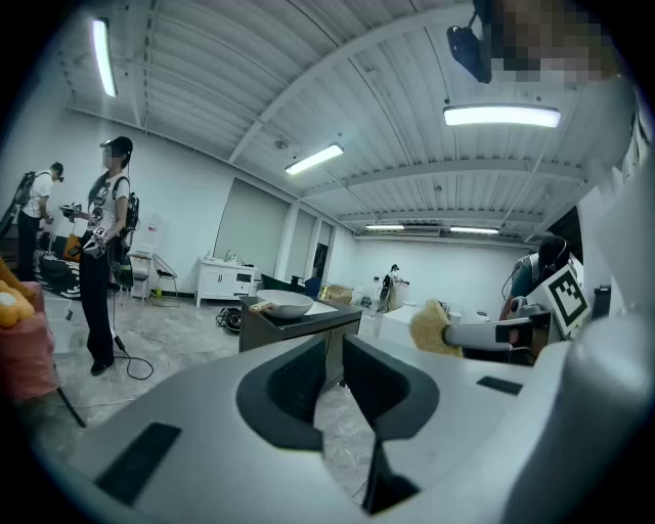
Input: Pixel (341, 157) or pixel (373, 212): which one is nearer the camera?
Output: pixel (341, 157)
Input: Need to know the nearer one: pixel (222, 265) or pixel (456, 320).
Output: pixel (222, 265)
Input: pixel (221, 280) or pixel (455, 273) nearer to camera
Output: pixel (221, 280)
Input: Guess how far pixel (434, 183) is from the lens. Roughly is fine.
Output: 2.4m
